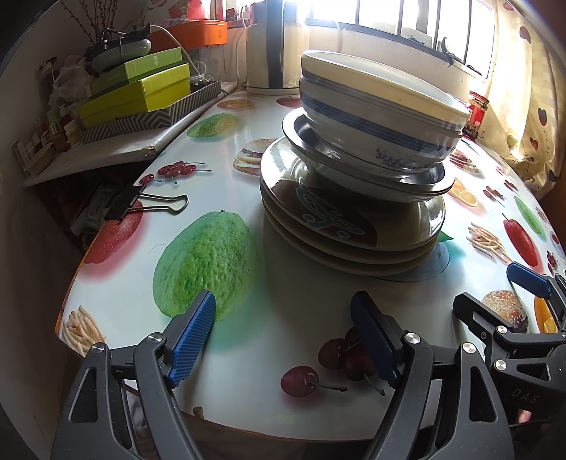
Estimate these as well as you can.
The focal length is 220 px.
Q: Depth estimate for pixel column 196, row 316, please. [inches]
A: Roughly 3.6 in.
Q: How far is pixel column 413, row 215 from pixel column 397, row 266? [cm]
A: Roughly 3.7 cm.
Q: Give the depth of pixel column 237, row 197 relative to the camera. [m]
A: Roughly 0.179 m.
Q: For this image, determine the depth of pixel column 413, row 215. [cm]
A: Roughly 12.4 cm.
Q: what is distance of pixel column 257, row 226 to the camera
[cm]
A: Roughly 15.9 cm.
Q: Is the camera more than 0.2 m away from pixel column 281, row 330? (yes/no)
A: No.
